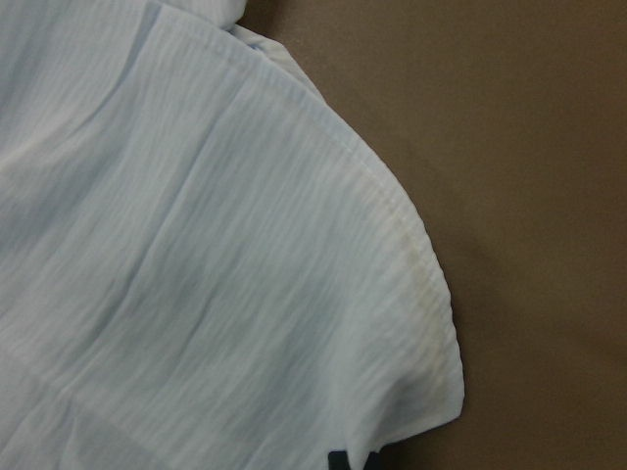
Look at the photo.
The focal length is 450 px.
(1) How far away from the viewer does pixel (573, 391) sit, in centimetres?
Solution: I'd estimate 14.8 centimetres.
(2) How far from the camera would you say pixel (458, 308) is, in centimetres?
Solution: 15.9 centimetres or so.
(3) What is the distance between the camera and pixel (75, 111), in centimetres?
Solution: I'd estimate 20.1 centimetres.
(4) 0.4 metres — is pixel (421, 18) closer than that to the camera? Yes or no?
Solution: yes
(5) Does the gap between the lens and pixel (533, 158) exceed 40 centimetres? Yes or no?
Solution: no
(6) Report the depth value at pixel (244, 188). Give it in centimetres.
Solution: It's about 17.9 centimetres away.
